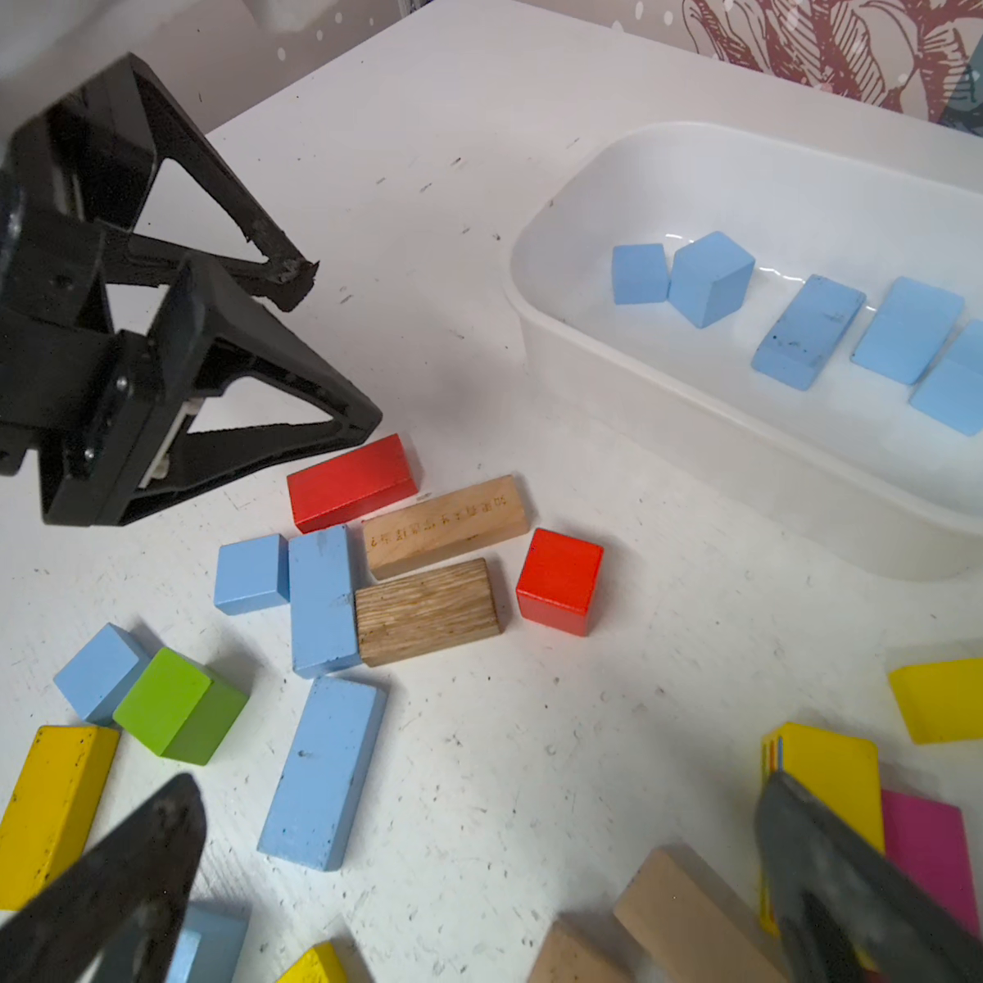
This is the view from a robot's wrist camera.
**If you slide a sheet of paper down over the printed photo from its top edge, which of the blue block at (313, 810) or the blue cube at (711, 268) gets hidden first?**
The blue cube

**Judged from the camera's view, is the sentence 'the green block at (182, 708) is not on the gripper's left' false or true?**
False

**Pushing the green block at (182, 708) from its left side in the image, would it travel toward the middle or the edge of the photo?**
The middle

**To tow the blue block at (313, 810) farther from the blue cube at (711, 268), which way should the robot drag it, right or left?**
Left

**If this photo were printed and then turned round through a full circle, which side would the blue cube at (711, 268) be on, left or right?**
Right

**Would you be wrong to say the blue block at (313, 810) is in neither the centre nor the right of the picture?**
No

